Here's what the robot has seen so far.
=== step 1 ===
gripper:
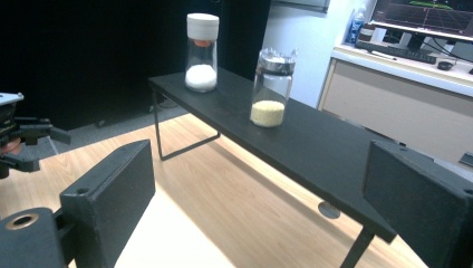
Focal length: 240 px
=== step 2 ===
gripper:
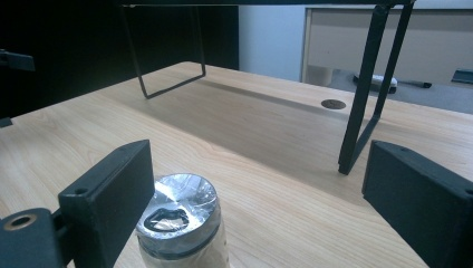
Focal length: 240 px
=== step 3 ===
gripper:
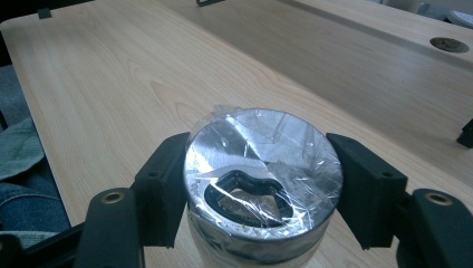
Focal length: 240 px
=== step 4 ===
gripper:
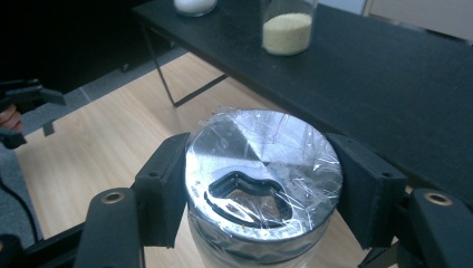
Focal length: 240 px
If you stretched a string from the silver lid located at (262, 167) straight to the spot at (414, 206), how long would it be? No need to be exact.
Estimated: 2 inches.

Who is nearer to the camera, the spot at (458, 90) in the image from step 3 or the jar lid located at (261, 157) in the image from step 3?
The jar lid located at (261, 157) in the image from step 3, it seems.

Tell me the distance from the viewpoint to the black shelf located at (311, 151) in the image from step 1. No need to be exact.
Approximately 14 inches.

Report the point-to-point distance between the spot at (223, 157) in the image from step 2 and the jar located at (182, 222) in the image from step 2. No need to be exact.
I get 9 inches.

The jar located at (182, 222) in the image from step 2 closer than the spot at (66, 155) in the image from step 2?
yes

